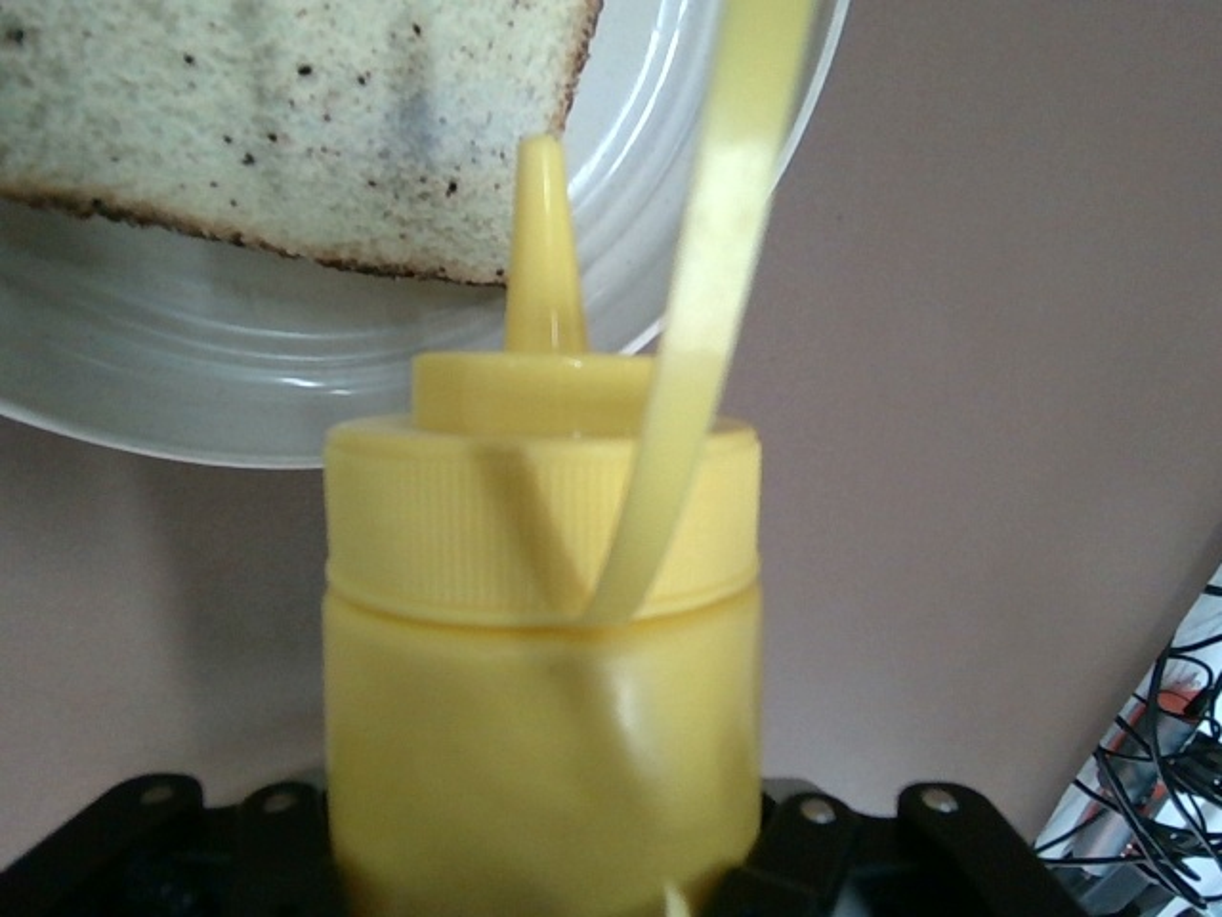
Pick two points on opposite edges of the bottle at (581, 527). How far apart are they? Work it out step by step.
Real span ≈ 5.2 cm
Edge pixels: (329, 527), (757, 527)
Span in the image = 757 - 329 = 428 px
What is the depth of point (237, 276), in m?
0.15
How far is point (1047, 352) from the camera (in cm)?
27.6
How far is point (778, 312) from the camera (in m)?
0.22
